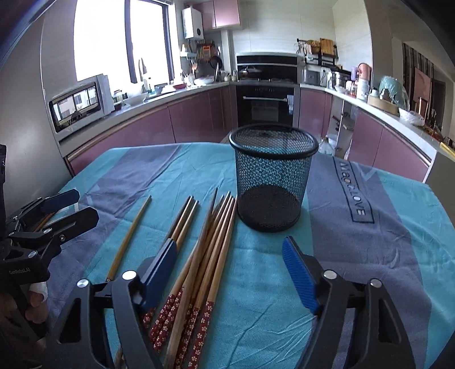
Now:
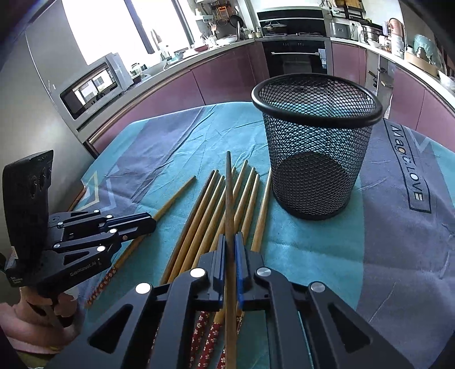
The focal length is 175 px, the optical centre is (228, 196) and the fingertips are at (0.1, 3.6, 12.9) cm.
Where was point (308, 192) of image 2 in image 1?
[265, 211]
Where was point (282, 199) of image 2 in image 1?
[245, 217]
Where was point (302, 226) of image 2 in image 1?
[261, 236]
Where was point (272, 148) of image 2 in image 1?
[240, 179]
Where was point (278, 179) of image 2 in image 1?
[243, 202]
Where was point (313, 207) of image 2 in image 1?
[269, 222]
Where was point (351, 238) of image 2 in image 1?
[301, 243]
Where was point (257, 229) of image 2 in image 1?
[225, 239]
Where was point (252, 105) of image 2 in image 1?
[223, 146]
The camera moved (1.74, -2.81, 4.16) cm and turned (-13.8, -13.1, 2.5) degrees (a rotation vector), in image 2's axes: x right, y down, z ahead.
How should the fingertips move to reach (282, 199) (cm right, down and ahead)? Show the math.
Match in image 1: (245, 217)
Lens distortion: small
Without the rotation = (245, 217) rotated by (13.8, 13.1, -2.5) degrees = (287, 173)
Parallax in y = 173 − 199 = -26 px
Pixels from centre = 173 − 196 = -23 px
Depth = (focal length × move down − pixels from centre × move ahead) / parallax = (175 × (-2.81) − (-23) × 4.16) / (-26) = (-491.75 − (-95.68)) / (-26) = -396.07 / (-26) = 15.2 cm
Right of the camera = (x − centre x) × depth / focal length = (282 − 228) × 15.2 / 175 = 4.7 cm
Down from the camera = (y − centre y) × depth / focal length = (199 − 196) × 15.2 / 175 = 0.3 cm
From the fingertips = (right, down, depth) − fingertips = (4.7, 0.3, 15.2) − (0.1, 3.6, 12.9) = (4.6, -3.3, 2.3) cm
Would the fingertips close on that exact spot? no
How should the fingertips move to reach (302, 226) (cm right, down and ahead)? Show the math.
Match in image 1: (261, 236)
Lens distortion: small
Without the rotation = (261, 236) rotated by (13.8, 13.1, -2.5) degrees = (305, 192)
Parallax in y = 192 − 226 = -34 px
Pixels from centre = 192 − 196 = -4 px
Depth = (focal length × move down − pixels from centre × move ahead) / parallax = (175 × (-2.81) − (-4) × 4.16) / (-34) = (-491.75 − (-16.64)) / (-34) = -475.11 / (-34) = 14.0 cm
Right of the camera ≈ 6.3 cm
Down from the camera ≈ 2.6 cm
From the fingertips = (right, down, depth) − fingertips = (6.3, 2.6, 14.0) − (0.1, 3.6, 12.9) = (6.2, -1.0, 1.1) cm
Would the fingertips close on that exact spot? no
